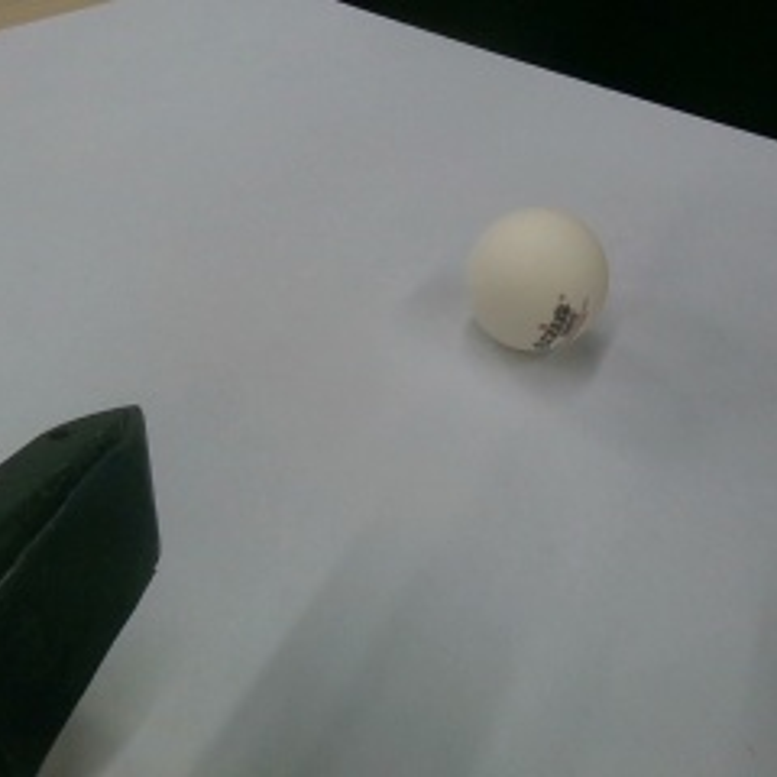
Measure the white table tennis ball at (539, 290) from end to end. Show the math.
Actual size ~ 3.8 cm
Edges: (539, 208), (539, 351)
Size in pixels = 351 - 208 = 143 px
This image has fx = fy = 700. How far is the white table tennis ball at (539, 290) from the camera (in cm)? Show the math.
Distance from the camera = focal length * actual size / size in pixels = 700 * 3.8 / 143 = 18.6 cm
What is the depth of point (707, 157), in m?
0.32
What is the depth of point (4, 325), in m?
0.19
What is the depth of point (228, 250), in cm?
22.6
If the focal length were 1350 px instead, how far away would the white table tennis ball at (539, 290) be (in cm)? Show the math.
Distance from the camera = focal length * actual size / size in pixels = 1350 * 3.8 / 143 = 35.9 cm
